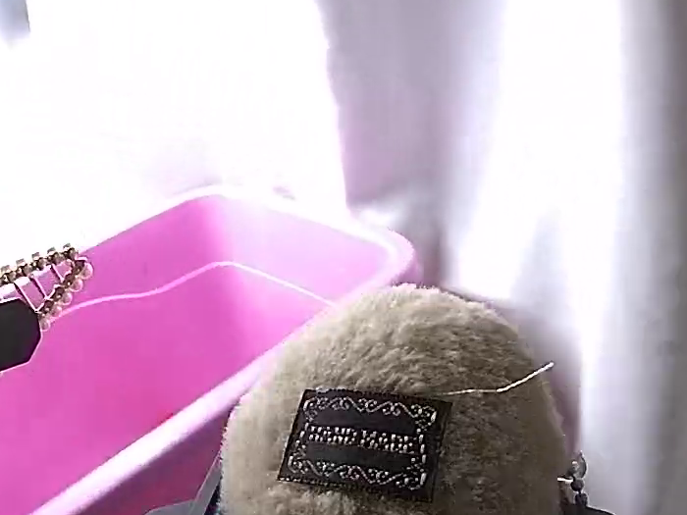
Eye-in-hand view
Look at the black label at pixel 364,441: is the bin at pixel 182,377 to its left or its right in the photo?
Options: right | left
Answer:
left
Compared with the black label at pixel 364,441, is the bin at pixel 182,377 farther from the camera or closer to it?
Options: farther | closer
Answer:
farther
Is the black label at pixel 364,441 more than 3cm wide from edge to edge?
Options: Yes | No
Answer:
No
